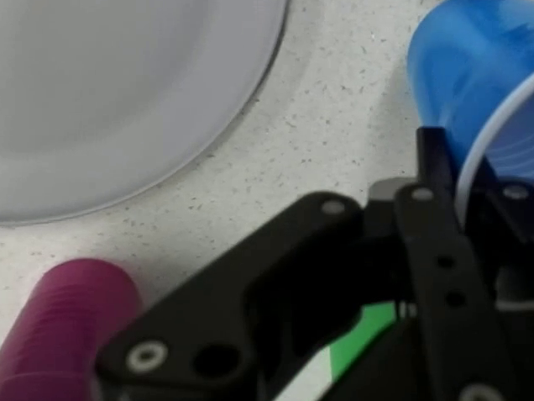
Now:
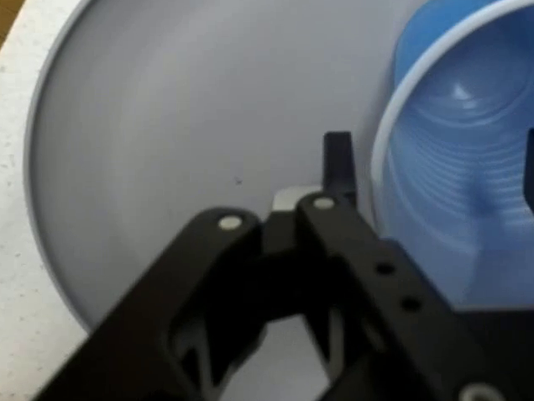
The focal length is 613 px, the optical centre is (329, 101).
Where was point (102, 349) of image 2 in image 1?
on the gripper
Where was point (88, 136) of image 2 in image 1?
out of view
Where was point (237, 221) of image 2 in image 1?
on the gripper
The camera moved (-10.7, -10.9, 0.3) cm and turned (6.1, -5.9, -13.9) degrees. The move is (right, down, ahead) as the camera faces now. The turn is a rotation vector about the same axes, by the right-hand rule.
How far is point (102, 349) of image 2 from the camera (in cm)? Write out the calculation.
In image 1: it moves with the camera, so can't triangulate
Depth by eye ≈ 8.5 cm
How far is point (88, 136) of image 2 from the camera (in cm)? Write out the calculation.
In image 1: out of view, so can't triangulate
Depth by eye ≈ 26.5 cm
